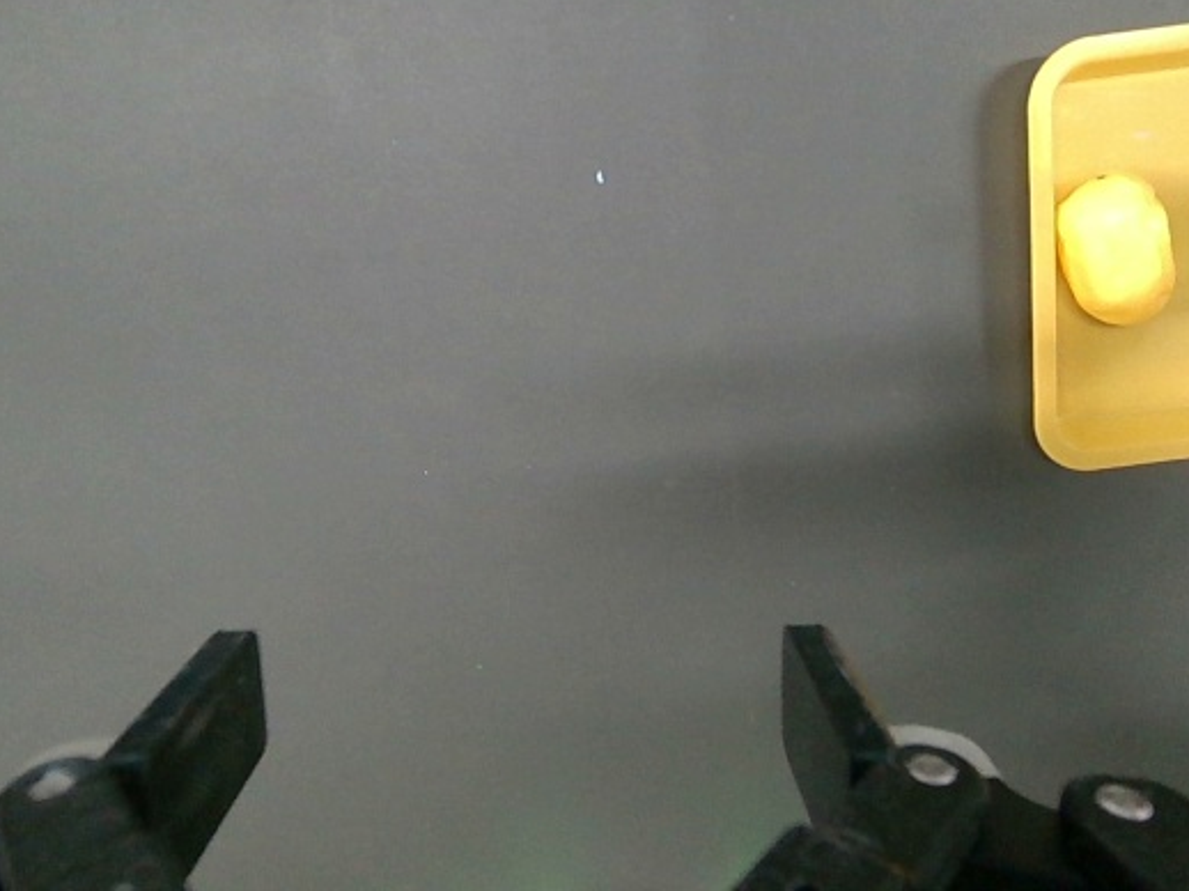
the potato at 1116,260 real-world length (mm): 90
